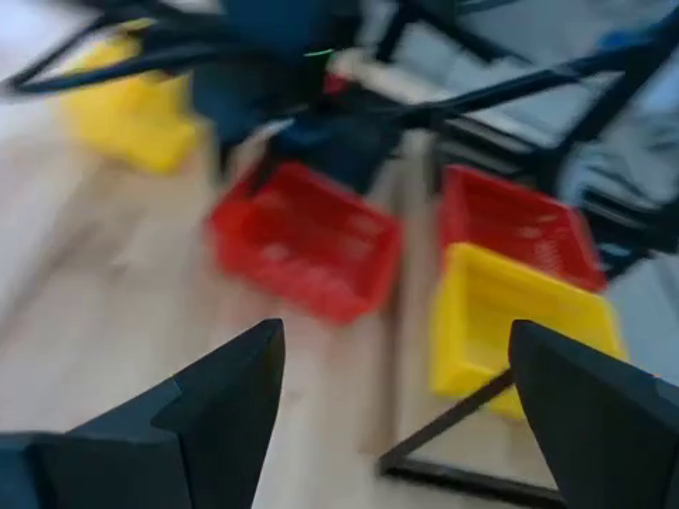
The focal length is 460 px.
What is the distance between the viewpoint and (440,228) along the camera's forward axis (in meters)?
0.46

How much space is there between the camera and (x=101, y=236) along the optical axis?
0.38 metres

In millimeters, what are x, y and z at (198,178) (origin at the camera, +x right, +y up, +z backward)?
(-138, 74, -456)

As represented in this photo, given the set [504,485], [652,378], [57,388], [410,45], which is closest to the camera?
[652,378]

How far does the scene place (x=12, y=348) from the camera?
0.31 meters

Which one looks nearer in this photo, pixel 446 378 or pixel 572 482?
pixel 572 482

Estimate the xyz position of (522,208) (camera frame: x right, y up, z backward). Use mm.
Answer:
(191, 48, -468)

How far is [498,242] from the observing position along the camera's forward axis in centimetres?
49.1

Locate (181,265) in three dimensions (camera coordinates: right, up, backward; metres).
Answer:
(-0.132, -0.009, -0.390)

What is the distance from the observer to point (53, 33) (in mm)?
509

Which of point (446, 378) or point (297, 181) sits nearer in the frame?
point (446, 378)

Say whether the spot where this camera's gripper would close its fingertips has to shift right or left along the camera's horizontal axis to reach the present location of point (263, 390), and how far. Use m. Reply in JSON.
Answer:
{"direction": "left", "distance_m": 0.029}

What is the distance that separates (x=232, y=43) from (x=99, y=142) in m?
0.20

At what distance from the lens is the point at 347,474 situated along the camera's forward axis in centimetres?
33.1

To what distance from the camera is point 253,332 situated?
0.319 feet

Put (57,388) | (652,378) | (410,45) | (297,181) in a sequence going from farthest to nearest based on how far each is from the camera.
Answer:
(410,45) > (297,181) > (57,388) > (652,378)

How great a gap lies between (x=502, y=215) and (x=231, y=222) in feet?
0.91

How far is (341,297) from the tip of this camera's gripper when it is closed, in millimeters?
258

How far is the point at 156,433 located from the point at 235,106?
286mm

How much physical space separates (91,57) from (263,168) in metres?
0.20

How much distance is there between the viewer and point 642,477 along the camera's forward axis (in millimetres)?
62

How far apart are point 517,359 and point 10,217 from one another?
398 mm

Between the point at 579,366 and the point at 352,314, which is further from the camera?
the point at 352,314

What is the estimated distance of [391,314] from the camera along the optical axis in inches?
17.13

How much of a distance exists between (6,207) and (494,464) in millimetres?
420

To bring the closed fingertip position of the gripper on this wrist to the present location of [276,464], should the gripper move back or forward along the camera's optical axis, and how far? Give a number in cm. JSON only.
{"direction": "forward", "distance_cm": 21.0}

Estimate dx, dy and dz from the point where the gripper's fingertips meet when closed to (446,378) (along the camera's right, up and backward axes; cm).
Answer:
(6.0, -6.7, -20.8)
